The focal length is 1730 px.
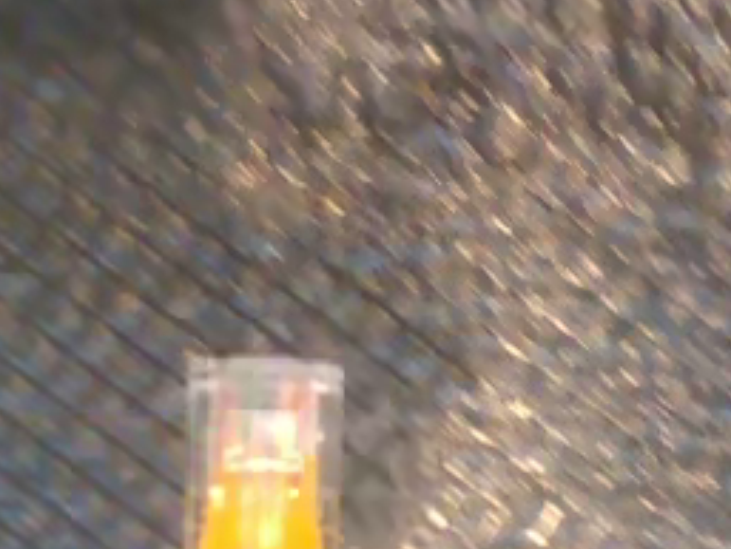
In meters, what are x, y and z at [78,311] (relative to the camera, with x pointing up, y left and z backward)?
(-0.007, 0.058, -0.349)

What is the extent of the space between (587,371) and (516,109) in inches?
2.16

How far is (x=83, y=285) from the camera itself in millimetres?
349

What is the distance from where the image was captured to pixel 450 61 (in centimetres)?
34.9

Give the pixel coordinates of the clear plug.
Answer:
(268,428)

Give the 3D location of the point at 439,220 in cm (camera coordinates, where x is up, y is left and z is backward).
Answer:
(1.1, -1.5, -35.1)

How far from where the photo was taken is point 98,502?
1.151 ft

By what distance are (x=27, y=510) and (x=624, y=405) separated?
12.4 centimetres

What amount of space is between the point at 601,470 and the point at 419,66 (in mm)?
90

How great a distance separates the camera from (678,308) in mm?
354

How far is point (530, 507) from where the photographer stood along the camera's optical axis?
35.5 cm

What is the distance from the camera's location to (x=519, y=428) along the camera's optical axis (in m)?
0.354

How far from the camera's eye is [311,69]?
0.348 meters

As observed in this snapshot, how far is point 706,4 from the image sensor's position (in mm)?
351

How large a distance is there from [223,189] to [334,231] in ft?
0.079
